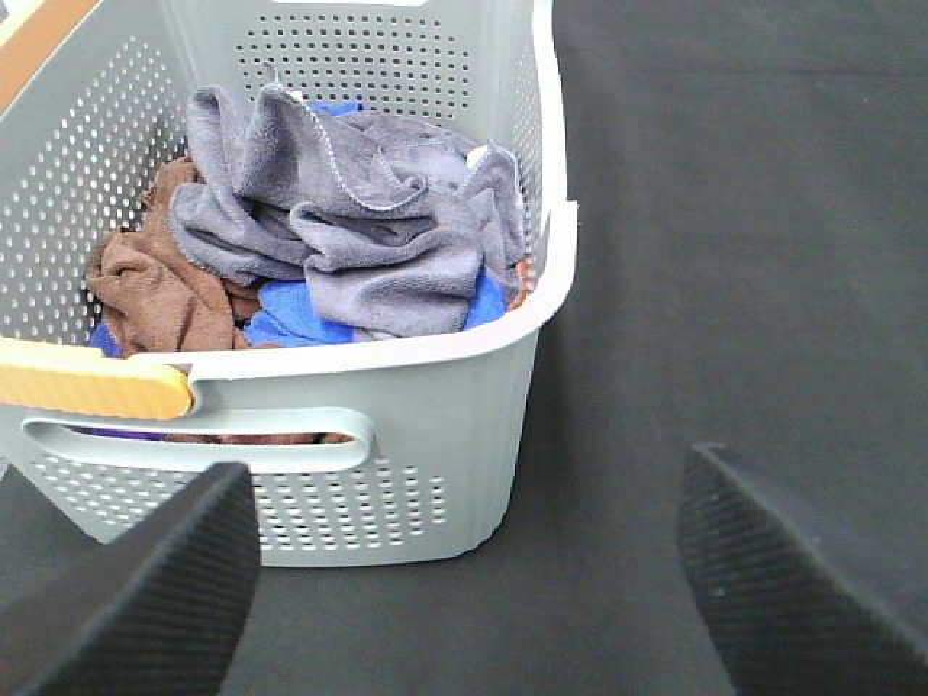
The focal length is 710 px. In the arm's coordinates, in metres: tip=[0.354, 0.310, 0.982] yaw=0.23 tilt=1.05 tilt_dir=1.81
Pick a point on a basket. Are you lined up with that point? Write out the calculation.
Basket: at (437, 421)
Going straight down, the gripper lands: below the picture
Error right in the picture ≈ -0.008 m
Error up in the picture ≈ 0.081 m
Picture right, in the arm's axes = (cos(yaw), sin(yaw)) = (cos(0.23), sin(0.23)) = (0.974, 0.228)
Picture up, in the arm's axes = (-sin(yaw), cos(yaw)) = (-0.228, 0.974)
Move = error right * picture right + error up * picture up = -0.008 * (0.974, 0.228) + 0.081 * (-0.228, 0.974) = (-0.026, 0.077) m
Goal = tip + move = (0.354, 0.310) + (-0.026, 0.077) = (0.328, 0.387) m
Distance to move = sqrt((-0.026)^2 + 0.077^2) = 0.081 m
Lined up (within 0.02 m)? 0.081 >= 0.02, so no
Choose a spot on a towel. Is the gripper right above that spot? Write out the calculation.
Towel: at (364, 218)
Going straight down, the gripper lands: below the picture
Error right in the picture ≈ -0.050 m
Error up in the picture ≈ 0.234 m
Picture right, in the arm's axes = (cos(yaw), sin(yaw)) = (cos(0.23), sin(0.23)) = (0.974, 0.228)
Picture up, in the arm's axes = (-sin(yaw), cos(yaw)) = (-0.228, 0.974)
Move = error right * picture right + error up * picture up = -0.050 * (0.974, 0.228) + 0.234 * (-0.228, 0.974) = (-0.102, 0.217) m
Goal = tip + move = (0.354, 0.310) + (-0.102, 0.217) = (0.252, 0.527) m
Distance to move = sqrt((-0.102)^2 + 0.217^2) = 0.240 m
Lined up (within 0.02 m)? 0.240 >= 0.02, so no
